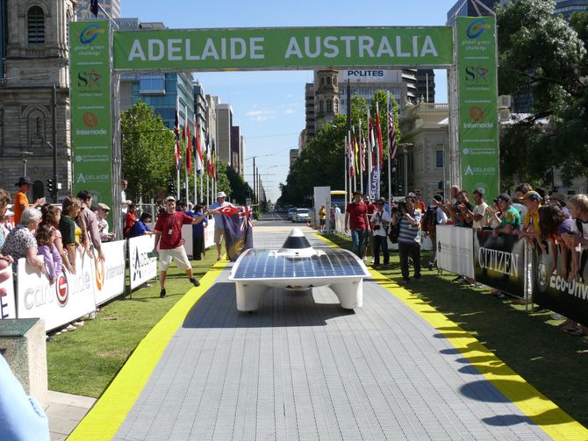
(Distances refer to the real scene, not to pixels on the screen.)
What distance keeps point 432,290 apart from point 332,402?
305 inches

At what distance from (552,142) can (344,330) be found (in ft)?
80.1

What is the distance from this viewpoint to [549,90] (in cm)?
3431

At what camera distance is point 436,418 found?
562cm

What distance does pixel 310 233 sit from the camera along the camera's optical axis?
4203 cm

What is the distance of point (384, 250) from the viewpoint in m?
18.5

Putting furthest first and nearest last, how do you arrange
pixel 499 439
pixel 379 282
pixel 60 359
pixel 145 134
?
pixel 145 134
pixel 379 282
pixel 60 359
pixel 499 439

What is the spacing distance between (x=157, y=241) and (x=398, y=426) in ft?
29.4

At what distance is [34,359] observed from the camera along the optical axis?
5.51 m

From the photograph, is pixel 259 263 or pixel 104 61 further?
pixel 104 61

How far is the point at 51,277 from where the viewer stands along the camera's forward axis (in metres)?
8.93

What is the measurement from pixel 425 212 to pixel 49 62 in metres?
68.4

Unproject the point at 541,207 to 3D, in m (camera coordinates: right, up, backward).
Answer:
(3.27, 0.17, -9.56)

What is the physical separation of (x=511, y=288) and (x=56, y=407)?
7525mm

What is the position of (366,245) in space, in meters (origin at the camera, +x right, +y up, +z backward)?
(1.95, -0.68, -19.44)

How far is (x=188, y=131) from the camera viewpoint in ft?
112

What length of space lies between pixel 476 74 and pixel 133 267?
37.3 ft

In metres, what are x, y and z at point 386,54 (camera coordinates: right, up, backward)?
(2.56, 4.59, -19.98)

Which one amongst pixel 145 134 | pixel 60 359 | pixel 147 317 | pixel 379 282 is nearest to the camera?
pixel 60 359

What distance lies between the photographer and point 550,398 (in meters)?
6.18

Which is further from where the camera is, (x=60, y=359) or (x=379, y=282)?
(x=379, y=282)

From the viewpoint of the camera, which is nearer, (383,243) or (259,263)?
(259,263)

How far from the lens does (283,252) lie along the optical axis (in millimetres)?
11734
